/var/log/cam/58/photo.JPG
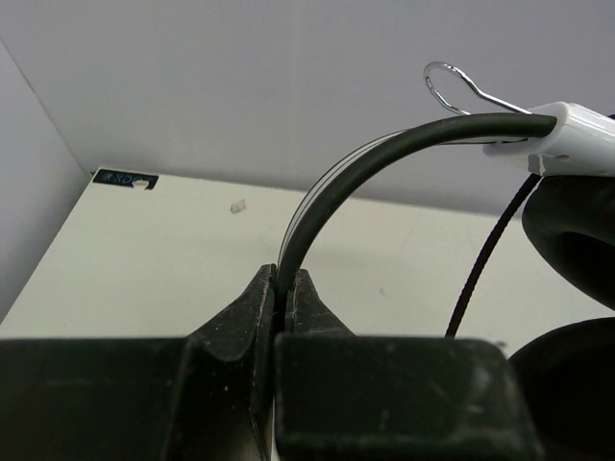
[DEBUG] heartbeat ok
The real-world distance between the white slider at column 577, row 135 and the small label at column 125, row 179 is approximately 26.2 in.
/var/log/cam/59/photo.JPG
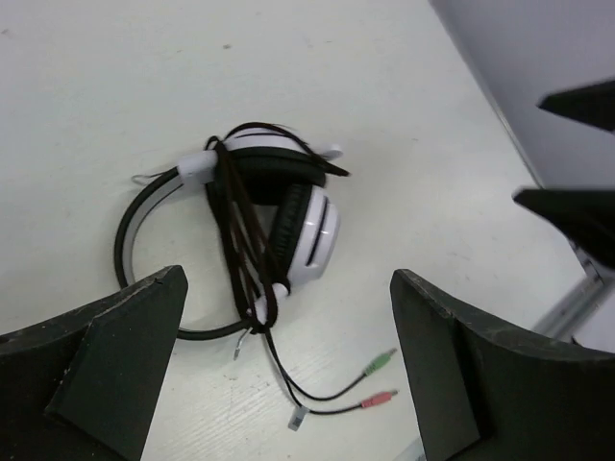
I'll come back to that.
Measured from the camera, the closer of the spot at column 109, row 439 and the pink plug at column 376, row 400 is the spot at column 109, row 439.
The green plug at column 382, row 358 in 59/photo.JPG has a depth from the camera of 15.8 in.
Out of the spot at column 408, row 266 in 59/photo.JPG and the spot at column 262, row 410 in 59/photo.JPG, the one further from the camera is the spot at column 408, row 266 in 59/photo.JPG.
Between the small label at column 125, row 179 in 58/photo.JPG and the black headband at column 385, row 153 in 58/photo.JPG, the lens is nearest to the black headband.
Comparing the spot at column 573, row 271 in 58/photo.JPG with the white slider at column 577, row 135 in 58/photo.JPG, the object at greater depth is the spot at column 573, row 271 in 58/photo.JPG.
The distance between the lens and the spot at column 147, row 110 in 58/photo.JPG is 21.9 in.
